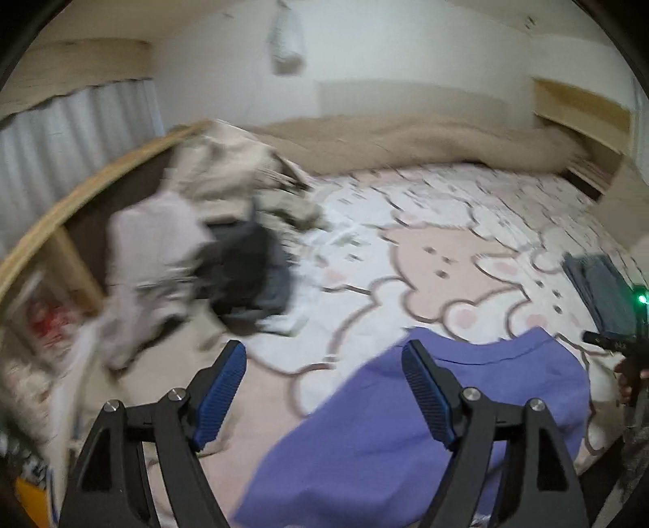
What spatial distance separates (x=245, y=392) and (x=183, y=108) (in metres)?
1.37

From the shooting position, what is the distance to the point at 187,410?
0.07 m

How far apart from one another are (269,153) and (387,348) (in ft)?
1.77

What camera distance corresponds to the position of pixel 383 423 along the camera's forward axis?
11.38 inches

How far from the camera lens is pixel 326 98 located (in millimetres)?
990

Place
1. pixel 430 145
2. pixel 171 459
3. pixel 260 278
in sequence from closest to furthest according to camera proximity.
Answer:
pixel 171 459
pixel 260 278
pixel 430 145

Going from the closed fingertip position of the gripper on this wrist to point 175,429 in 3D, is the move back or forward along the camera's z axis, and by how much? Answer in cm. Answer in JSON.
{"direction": "back", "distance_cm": 7.5}

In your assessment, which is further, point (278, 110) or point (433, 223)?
point (278, 110)

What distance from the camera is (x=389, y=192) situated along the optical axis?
0.81 m

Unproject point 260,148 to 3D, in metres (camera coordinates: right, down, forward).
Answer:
(-0.161, -0.339, 0.578)

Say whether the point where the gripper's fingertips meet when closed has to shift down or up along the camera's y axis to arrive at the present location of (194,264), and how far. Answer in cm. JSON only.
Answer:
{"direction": "up", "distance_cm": 5.8}

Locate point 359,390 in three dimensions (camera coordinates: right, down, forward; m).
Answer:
(0.055, 0.162, 0.334)

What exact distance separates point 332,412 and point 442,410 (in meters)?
0.28

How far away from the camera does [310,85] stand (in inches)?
37.11

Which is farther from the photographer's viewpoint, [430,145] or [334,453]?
[430,145]

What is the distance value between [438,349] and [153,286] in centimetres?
46.0

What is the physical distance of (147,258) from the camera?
0.34 m

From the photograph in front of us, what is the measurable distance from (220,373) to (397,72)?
1390 mm

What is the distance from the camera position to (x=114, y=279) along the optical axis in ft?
1.10

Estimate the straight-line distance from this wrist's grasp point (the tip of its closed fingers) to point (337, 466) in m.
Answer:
0.23

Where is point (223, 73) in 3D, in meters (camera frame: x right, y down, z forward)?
(-0.487, -1.009, 0.848)

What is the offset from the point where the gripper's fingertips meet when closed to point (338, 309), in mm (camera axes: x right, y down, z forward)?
(31, 24, 336)

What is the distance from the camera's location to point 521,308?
388 mm

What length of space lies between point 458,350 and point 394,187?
2.205ft

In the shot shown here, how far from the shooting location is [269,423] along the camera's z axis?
304 mm

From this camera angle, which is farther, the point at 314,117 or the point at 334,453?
the point at 314,117

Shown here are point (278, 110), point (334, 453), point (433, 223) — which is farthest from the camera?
point (278, 110)
